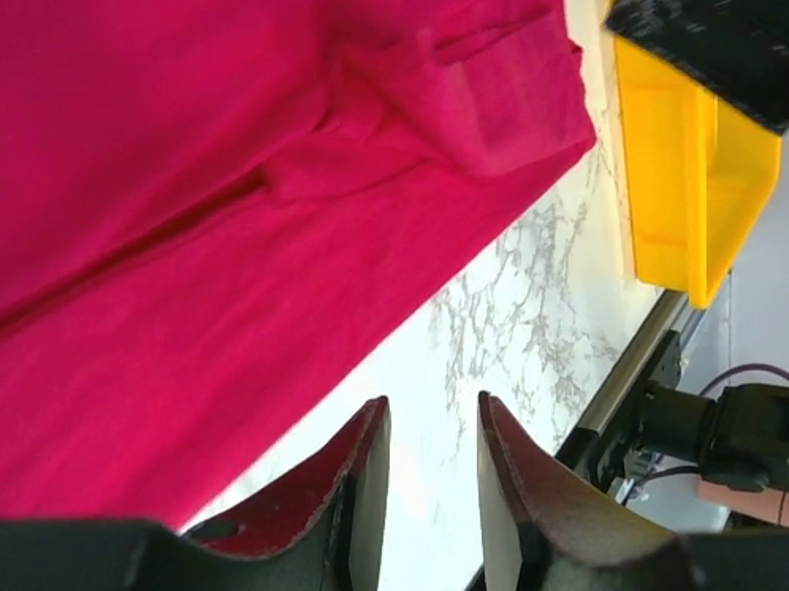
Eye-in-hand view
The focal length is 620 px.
How much farther forward along the gripper's pointing direction is the yellow tray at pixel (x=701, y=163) than the fingertips?
Answer: 293 mm
How far does the red cloth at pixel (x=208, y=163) sit from the gripper fingertips?
Answer: 118 mm
What's the sideways correction so the jaws line up with the yellow tray?
Answer: right by 191 mm
